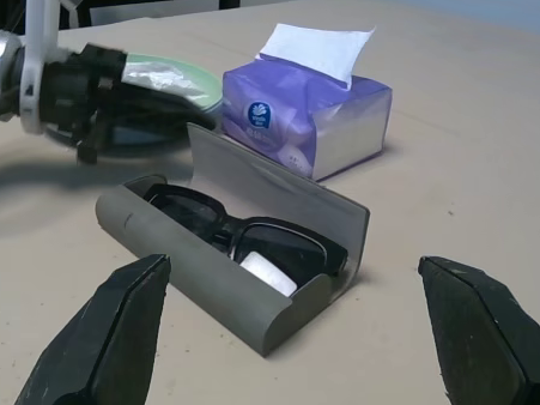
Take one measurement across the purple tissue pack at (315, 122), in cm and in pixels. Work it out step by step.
True size ≈ 14.6 cm
Edges: (222, 102), (384, 138)
Apparent size = sqrt((384 - 222)^2 + (138 - 102)^2) = 166 px
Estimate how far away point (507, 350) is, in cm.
8.2
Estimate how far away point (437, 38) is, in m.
0.83
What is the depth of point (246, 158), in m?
0.30
